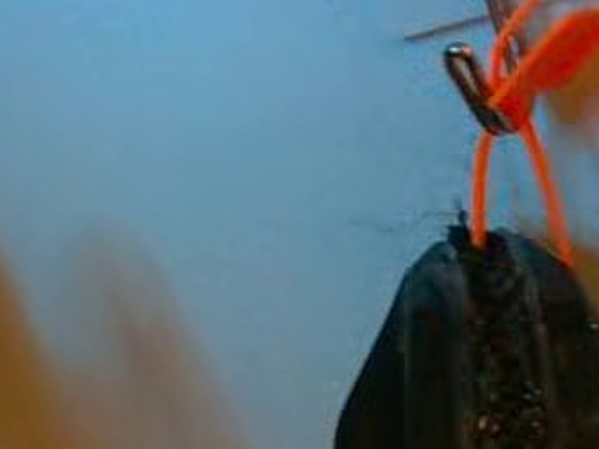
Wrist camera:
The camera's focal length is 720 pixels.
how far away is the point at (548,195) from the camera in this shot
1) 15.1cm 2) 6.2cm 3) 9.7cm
3)
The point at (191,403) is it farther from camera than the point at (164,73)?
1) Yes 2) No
1)
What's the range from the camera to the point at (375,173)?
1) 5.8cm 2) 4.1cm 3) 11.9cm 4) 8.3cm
3)
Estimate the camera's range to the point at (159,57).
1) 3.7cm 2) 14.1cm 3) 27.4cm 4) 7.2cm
2)
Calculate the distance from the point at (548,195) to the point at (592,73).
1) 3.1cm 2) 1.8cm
2)
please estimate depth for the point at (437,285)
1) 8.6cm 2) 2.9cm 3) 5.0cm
1)
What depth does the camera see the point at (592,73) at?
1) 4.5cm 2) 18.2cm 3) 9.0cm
3)
